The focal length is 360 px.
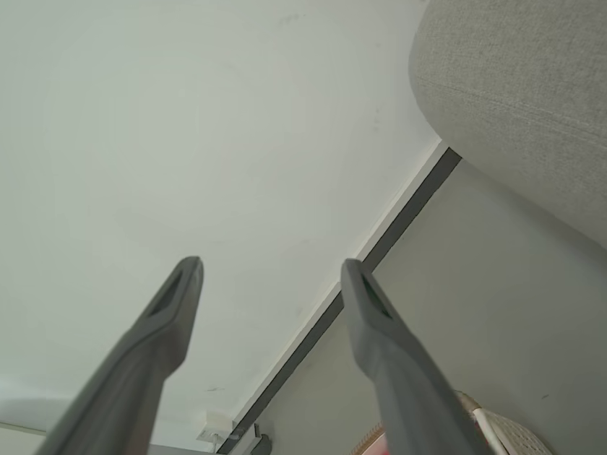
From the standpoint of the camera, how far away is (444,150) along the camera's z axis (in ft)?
2.365

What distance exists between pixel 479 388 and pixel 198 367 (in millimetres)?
702

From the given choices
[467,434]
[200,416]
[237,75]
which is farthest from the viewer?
[200,416]

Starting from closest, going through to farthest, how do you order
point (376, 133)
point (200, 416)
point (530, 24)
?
1. point (530, 24)
2. point (376, 133)
3. point (200, 416)

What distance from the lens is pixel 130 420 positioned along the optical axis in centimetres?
6.0

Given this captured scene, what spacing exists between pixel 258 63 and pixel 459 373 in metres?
0.607

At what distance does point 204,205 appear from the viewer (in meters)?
0.706

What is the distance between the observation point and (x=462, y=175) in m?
0.740

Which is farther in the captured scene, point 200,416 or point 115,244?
point 200,416

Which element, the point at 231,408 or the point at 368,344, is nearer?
the point at 368,344

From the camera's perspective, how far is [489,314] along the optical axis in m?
0.574

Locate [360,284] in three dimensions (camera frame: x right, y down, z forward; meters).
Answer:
(0.015, 0.015, 0.095)

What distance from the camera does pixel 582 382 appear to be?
17.01 inches

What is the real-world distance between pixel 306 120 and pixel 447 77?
358mm

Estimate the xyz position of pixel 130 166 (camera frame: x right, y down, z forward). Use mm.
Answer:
(-325, -115, 640)

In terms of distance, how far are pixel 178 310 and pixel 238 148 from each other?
609 mm

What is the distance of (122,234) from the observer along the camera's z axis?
703 mm

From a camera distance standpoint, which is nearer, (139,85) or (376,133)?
(139,85)

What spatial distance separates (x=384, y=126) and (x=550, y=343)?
44.6 cm

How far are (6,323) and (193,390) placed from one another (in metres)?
0.510

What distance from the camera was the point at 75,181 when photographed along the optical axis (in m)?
0.633

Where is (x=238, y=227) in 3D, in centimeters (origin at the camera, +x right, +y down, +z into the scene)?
(-14.2, -0.1, 74.3)

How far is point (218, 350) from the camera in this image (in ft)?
3.015
